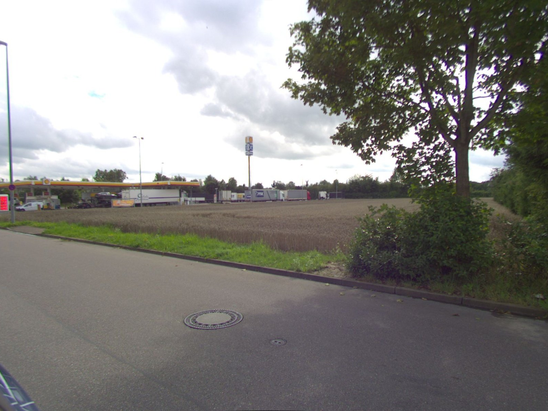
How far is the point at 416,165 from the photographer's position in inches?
245

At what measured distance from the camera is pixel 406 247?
6778 millimetres

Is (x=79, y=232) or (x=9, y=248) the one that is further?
(x=79, y=232)

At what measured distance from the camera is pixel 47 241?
14795 mm

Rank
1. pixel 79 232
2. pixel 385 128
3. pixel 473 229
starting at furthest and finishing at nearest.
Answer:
1. pixel 79 232
2. pixel 385 128
3. pixel 473 229

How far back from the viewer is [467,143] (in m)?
6.35

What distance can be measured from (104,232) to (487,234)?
14934 mm

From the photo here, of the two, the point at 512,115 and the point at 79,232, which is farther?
the point at 79,232

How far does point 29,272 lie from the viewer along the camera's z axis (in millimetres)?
7793

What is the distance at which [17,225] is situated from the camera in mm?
23056

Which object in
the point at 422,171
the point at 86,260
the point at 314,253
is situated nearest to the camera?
the point at 422,171

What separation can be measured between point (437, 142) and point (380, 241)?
241cm

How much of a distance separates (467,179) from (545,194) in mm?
9022

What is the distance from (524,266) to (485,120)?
8.00 ft

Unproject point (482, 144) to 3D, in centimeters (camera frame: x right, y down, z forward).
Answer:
(441, -126, 727)

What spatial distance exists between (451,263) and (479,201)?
1.31 metres

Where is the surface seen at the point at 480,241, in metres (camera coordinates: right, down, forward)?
(3.32, 0.57, 5.54)

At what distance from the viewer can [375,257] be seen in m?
6.30

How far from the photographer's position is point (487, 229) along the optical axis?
5.61 meters

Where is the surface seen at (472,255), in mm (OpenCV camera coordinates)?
(3295, 806, 5704)

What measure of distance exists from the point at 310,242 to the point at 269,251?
132 cm

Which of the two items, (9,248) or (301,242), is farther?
(9,248)

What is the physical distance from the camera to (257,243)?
10.2 meters
